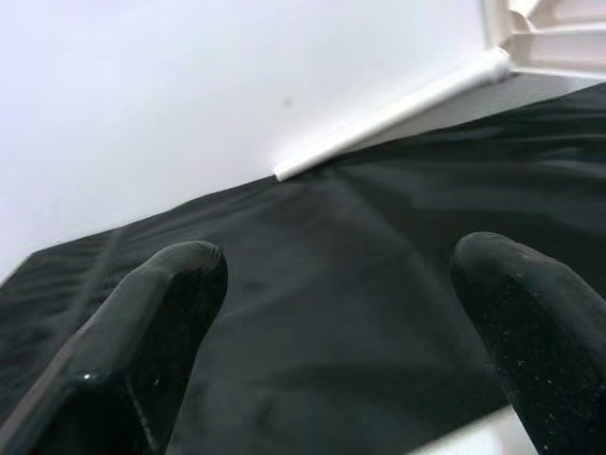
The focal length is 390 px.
From where the camera stands, is the spot at column 273, row 99 or the spot at column 258, row 414 closer? -> spot at column 258, row 414
the camera and the spot at column 289, row 325 less than 0.2 meters apart? Write 1 for yes and 0 for no. -> 0
Which object lies further away from the lens, the spot at column 164, row 238 or the spot at column 371, row 231? -> spot at column 164, row 238
So which is further, the spot at column 271, row 413 or the spot at column 164, row 252? -> spot at column 271, row 413
If you measured straight from the spot at column 164, row 238 to the spot at column 164, row 252 with a ruler, what would you get, in meters? -> 0.476
What is the direct line distance between the spot at column 258, row 414 and the spot at column 371, row 231, in meters? -> 0.221
